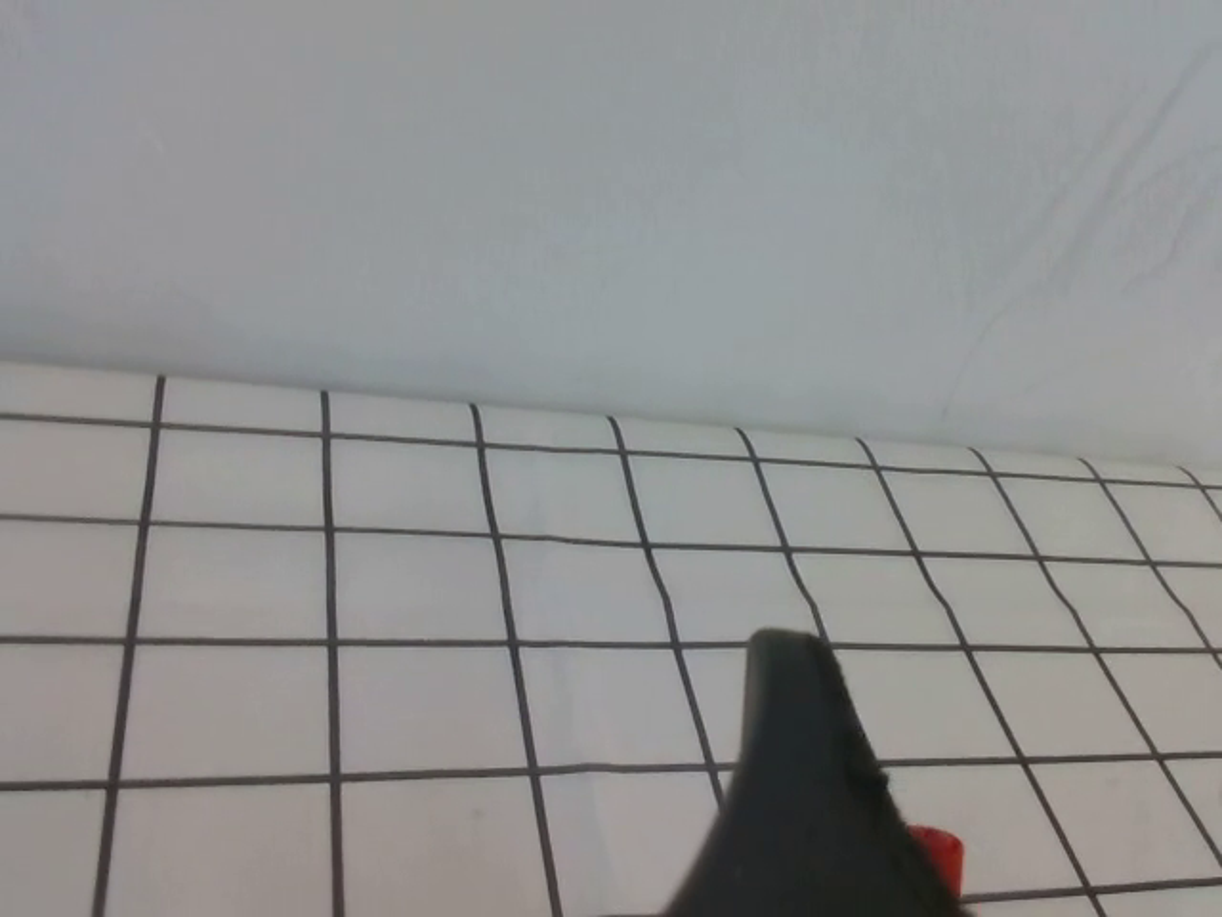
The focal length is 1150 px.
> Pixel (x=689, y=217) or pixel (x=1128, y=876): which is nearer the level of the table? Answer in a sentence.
It's pixel (x=1128, y=876).
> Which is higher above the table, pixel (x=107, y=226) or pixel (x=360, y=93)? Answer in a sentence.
Pixel (x=360, y=93) is higher.
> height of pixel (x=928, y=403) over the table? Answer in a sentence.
Its height is 1.6 cm.
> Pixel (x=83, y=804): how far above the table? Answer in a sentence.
Its height is 0.0 cm.
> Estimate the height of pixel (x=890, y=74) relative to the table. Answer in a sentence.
It's 13.5 cm up.
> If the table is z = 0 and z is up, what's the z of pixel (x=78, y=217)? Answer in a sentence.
Its height is 5.4 cm.
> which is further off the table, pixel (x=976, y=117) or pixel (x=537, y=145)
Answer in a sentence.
Pixel (x=976, y=117) is higher.
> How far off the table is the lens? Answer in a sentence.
It's 24.7 cm up.
